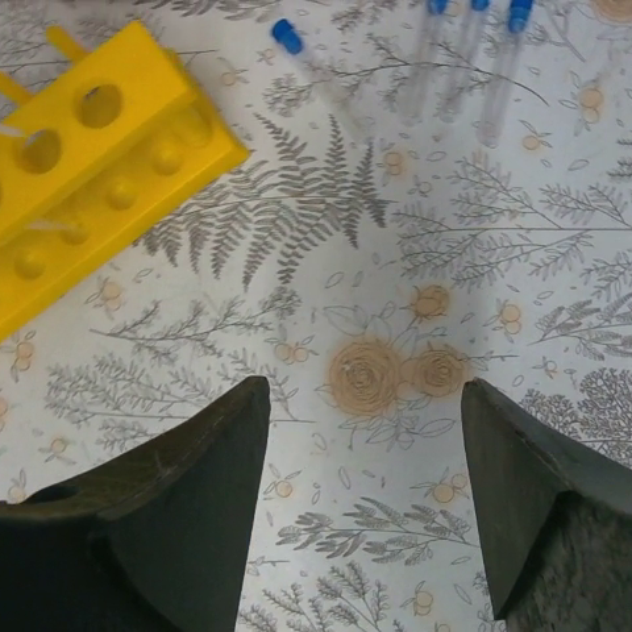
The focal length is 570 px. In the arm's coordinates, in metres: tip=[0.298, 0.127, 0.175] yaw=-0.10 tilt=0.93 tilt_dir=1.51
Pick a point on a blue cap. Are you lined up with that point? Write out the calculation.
Blue cap: at (286, 36)
Going straight down, the gripper lands at: (382, 370)
Error right in the image ~ -0.053 m
Error up in the image ~ 0.187 m
Image right, in the arm's axes = (cos(yaw), sin(yaw)) = (cos(-0.10), sin(-0.10)) = (0.995, -0.100)
Image up, in the arm's axes = (-sin(yaw), cos(yaw)) = (0.100, 0.995)
Move = error right * image right + error up * image up = -0.053 * (0.995, -0.100) + 0.187 * (0.100, 0.995) = (-0.034, 0.191) m
Goal = tip + move = (0.298, 0.127) + (-0.034, 0.191) = (0.264, 0.318) m
Distance to move = sqrt((-0.034)**2 + 0.191**2) = 0.194 m
Lined up (within 0.02 m)? 0.194 >= 0.02, so no
